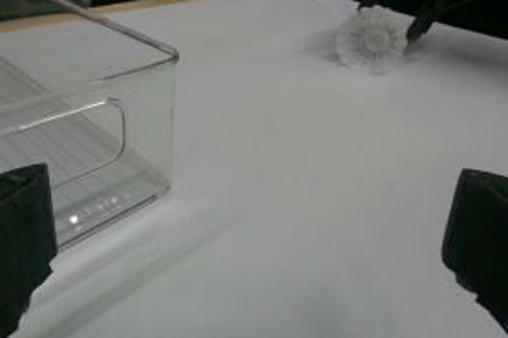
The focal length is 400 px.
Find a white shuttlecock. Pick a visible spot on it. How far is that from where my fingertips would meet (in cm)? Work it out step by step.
Where the fingertips would meet: at (245, 192), depth ≈ 11.4 cm
White shuttlecock: at (371, 42), depth ≈ 39.6 cm
Ahead = object depth - fingertip depth = 39.6 - 11.4 = 28.2 cm
Right of the fingertips ≈ 15.0 cm
Down from the fingertips ≈ -13.2 cm
Straight-line distance = √(ahead² + right² + down²) = √(28.2² + 15.0² + (-13.2)²) = 34.6 cm
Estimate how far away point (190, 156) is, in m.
0.255
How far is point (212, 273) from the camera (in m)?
0.181
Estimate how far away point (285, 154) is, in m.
0.266
